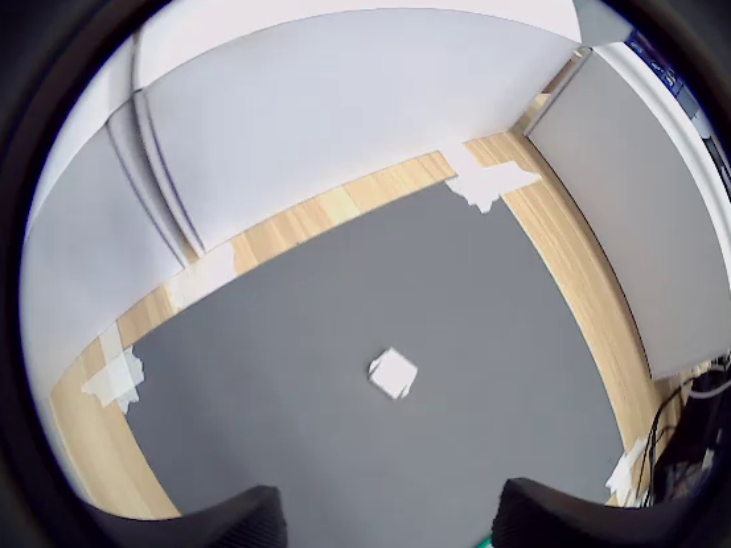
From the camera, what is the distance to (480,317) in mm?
284

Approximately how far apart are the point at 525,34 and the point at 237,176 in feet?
0.79

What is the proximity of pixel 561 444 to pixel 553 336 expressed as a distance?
0.10 m

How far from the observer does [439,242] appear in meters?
0.30

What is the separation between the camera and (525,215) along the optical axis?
330mm

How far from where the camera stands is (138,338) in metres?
0.23

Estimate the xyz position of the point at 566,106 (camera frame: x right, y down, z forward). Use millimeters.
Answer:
(205, -185, 288)

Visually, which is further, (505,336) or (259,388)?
(505,336)

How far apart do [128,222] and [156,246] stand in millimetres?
47

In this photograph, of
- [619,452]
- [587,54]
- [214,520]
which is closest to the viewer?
[214,520]

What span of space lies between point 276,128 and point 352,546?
0.29 meters

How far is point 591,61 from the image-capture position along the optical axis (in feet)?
0.69

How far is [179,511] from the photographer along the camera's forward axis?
18.3 cm

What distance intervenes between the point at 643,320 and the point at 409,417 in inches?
11.49

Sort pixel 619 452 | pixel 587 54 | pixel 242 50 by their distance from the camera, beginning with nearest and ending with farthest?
1. pixel 242 50
2. pixel 587 54
3. pixel 619 452

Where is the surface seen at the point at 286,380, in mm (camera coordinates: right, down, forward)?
(-55, 72, 244)

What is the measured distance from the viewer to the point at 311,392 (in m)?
0.24

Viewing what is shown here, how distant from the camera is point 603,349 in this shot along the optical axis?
29.5cm

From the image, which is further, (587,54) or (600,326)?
(600,326)

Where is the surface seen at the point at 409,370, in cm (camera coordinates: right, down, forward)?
(2.9, 6.6, 25.0)

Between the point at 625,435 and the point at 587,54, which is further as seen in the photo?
the point at 625,435

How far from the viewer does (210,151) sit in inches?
6.70

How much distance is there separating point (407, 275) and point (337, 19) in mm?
208
